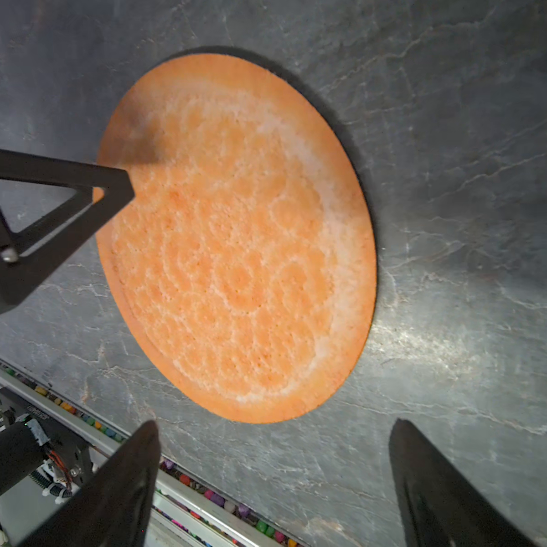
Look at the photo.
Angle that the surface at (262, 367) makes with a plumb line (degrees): 89°
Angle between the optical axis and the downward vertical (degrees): 33°
